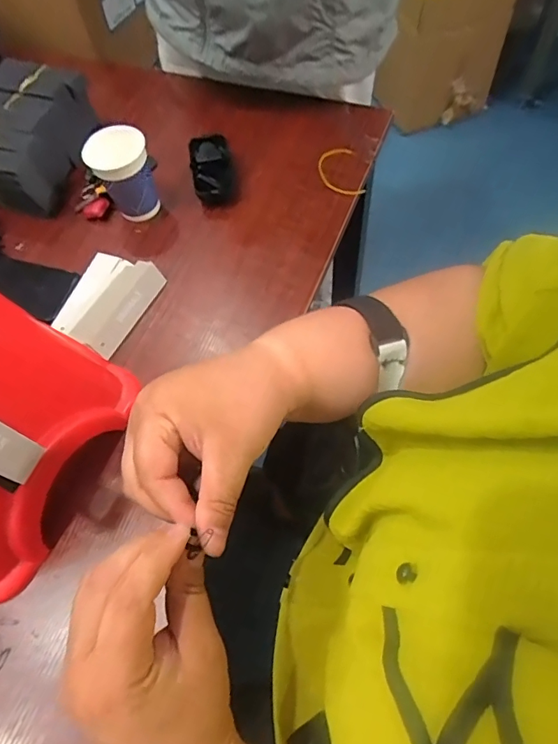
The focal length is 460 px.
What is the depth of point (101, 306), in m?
0.54
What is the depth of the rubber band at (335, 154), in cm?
63.8
